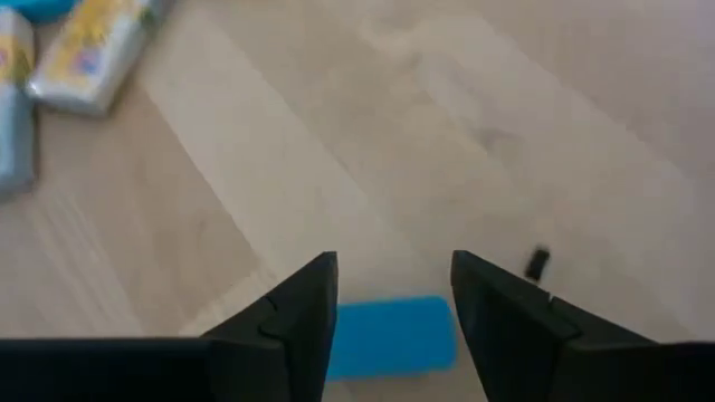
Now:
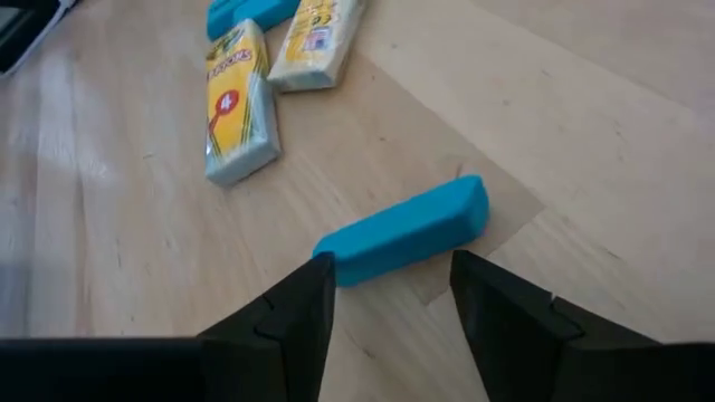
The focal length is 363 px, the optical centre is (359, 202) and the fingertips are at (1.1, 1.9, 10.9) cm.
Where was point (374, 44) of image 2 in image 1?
[154, 75]
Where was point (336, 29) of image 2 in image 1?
[109, 57]
